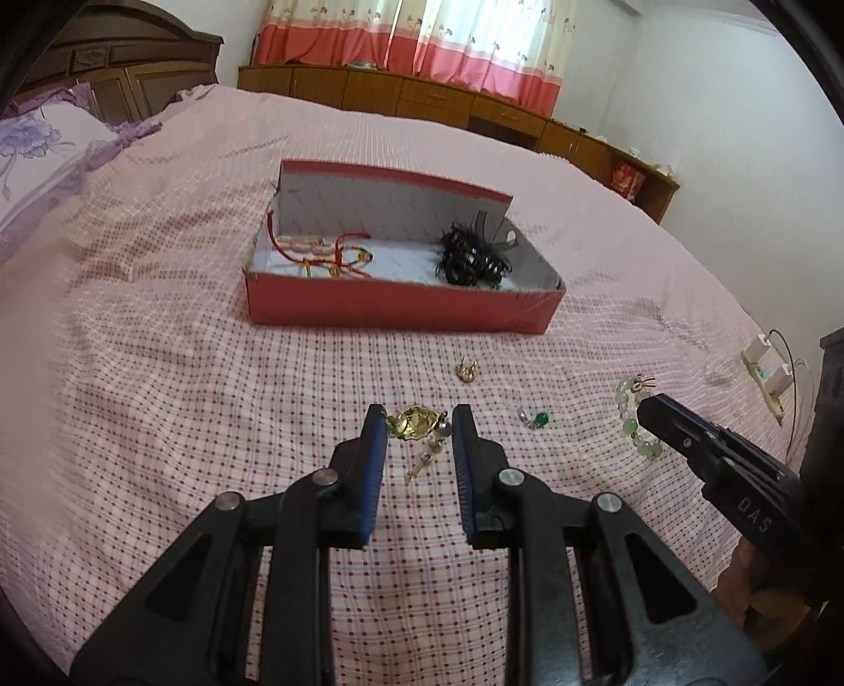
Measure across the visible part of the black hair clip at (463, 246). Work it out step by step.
Actual span: about 6.9 cm
Edges: (440, 244), (505, 252)
Span in the image = sqrt((505 - 440)^2 + (252 - 244)^2) = 65 px
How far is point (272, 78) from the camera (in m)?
1.432
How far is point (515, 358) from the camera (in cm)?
26.1
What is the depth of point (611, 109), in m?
1.918
